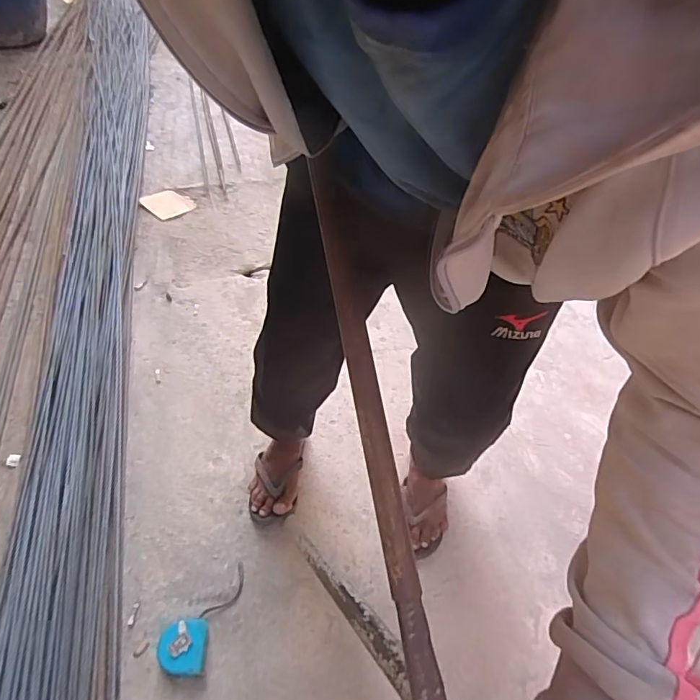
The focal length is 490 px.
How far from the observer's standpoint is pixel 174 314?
1351 mm

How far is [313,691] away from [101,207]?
1.45m

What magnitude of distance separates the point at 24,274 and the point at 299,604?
1168 millimetres

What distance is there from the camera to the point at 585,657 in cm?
31.6

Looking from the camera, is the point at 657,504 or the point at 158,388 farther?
the point at 158,388

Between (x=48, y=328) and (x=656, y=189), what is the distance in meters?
1.38

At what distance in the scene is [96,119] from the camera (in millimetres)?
1966

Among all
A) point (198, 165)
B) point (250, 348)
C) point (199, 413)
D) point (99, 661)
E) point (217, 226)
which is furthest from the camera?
point (198, 165)

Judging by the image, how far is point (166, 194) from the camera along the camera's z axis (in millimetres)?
1731

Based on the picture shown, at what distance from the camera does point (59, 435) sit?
1020 mm

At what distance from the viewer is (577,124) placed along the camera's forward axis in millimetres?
144

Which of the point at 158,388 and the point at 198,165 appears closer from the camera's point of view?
the point at 158,388

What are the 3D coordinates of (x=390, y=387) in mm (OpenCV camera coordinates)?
(99, 88, 1256)

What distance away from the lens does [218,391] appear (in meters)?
1.20

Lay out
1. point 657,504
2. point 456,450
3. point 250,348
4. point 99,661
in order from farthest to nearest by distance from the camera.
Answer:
point 250,348
point 99,661
point 456,450
point 657,504

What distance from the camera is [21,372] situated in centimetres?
113.9

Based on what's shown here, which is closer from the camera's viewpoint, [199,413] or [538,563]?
[538,563]

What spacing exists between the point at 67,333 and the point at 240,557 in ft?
2.34

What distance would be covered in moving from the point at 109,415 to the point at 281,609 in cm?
55.6

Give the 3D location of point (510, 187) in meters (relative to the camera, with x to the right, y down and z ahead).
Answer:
(0.053, -0.055, 0.163)

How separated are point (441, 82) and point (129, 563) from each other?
981 millimetres

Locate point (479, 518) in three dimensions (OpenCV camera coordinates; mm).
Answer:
(267, 347, 1066)

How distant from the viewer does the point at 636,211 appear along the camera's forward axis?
0.18m
